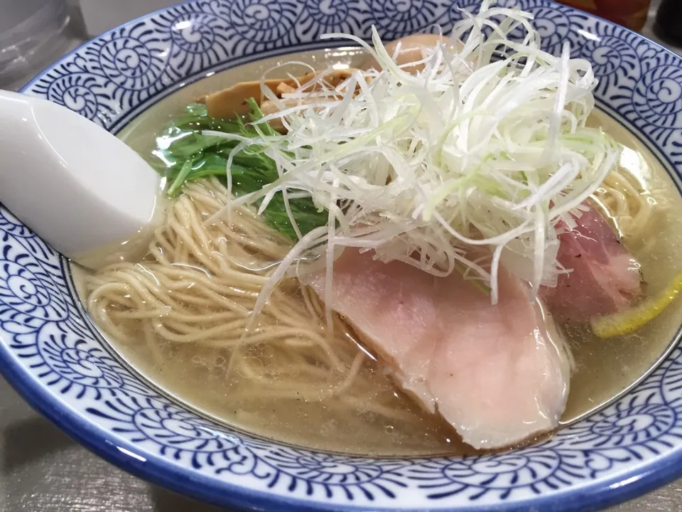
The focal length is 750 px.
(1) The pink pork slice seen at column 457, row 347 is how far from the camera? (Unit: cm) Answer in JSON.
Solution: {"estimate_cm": 21.0}
